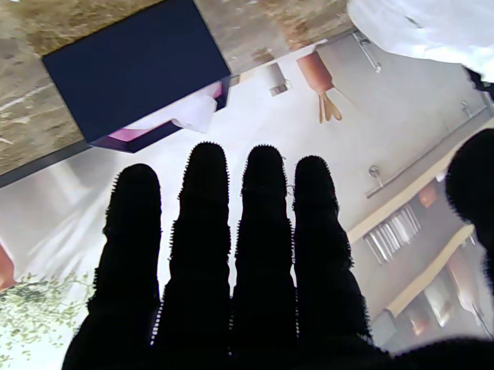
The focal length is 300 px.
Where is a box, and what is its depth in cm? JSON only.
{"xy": [147, 60], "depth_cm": 23.2}
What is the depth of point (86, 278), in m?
0.52
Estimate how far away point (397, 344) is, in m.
0.72
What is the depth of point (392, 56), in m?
0.82
